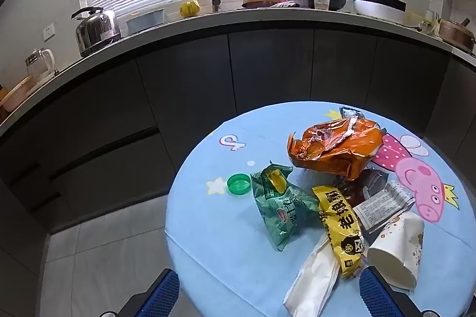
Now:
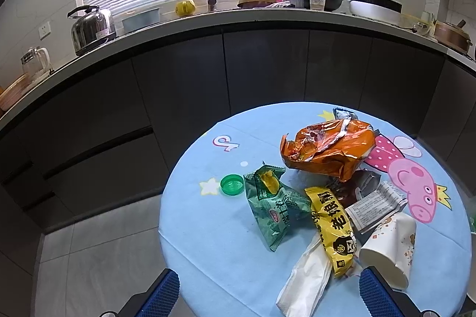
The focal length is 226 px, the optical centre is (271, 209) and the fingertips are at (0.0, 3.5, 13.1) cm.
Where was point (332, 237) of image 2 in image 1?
[340, 236]
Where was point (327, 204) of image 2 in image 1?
[334, 203]
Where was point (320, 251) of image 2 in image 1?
[328, 250]
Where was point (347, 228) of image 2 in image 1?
[355, 228]
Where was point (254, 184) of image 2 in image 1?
[261, 183]
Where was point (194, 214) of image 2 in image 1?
[200, 213]
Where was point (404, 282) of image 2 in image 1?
[412, 282]
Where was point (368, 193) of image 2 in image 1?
[375, 192]
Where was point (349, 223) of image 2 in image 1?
[357, 223]
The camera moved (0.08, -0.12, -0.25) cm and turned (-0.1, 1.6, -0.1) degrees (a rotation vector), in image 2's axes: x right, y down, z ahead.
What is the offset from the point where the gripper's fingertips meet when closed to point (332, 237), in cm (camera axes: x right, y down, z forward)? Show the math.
Same point in image 1: (340, 236)
Lens distortion: small
Corrected for the turn = (340, 236) rotated by (0.1, -1.6, 0.1) degrees = (333, 235)
Shift in y = 235 − 237 = -2 px, too small to triangulate
Depth by eye ≈ 25.6 cm
Right of the camera ≈ 7.2 cm
Down from the camera ≈ 3.2 cm
From the fingertips = (right, down, depth) − fingertips = (7.2, 3.2, 25.6) − (0.0, 3.5, 13.1) = (7.2, -0.3, 12.5) cm
If I closed now, would that point be between the fingertips? no
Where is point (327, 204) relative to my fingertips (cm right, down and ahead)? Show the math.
Same point in image 1: (334, 203)
Lens distortion: small
Corrected for the turn = (334, 203) rotated by (0.1, -1.6, 0.1) degrees = (327, 203)
Shift in y = 203 − 204 = -1 px, too small to triangulate
Depth by eye ≈ 27.6 cm
Right of the camera = (x − centre x) × depth ÷ focal length = (327 − 271) × 27.6 ÷ 226 = 6.8 cm
Down from the camera = (y − centre y) × depth ÷ focal length = (204 − 209) × 27.6 ÷ 226 = -0.6 cm
From the fingertips = (right, down, depth) − fingertips = (6.8, -0.6, 27.6) − (0.0, 3.5, 13.1) = (6.8, -4.1, 14.5) cm
If I closed now, would that point be between the fingertips? no
